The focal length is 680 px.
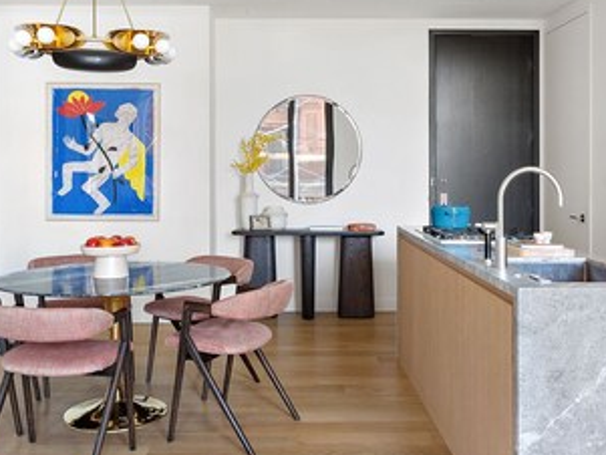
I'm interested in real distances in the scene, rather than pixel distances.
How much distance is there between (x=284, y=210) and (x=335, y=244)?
560mm

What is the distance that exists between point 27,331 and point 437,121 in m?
4.44

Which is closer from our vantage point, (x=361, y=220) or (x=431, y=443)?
(x=431, y=443)

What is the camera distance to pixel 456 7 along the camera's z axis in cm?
562

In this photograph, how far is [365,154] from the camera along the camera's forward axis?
6258mm

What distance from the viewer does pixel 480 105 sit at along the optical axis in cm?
626

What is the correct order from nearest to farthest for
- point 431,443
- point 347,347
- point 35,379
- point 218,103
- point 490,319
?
1. point 490,319
2. point 431,443
3. point 35,379
4. point 347,347
5. point 218,103

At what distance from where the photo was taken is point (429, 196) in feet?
20.7

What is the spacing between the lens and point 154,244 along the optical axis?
18.8 ft

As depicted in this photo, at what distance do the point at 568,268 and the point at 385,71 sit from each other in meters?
3.58

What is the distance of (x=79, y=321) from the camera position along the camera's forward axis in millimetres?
2819

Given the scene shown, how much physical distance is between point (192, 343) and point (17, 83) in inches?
133

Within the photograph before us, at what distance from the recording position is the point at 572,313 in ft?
7.15

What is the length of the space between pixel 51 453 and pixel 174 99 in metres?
3.22

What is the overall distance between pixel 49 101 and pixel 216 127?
1.47 m

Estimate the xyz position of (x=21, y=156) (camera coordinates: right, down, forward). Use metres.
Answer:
(-2.38, -0.61, 5.65)

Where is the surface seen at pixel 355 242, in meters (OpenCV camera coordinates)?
(0.46, 0.12, 5.99)

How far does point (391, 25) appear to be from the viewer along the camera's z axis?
616cm

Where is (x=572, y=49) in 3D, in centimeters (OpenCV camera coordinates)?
(222, -148, 551)

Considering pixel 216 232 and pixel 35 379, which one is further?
pixel 216 232

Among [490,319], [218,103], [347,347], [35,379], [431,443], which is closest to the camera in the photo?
[490,319]

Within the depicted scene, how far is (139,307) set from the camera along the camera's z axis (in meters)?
5.80

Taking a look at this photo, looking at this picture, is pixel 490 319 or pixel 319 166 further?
pixel 319 166
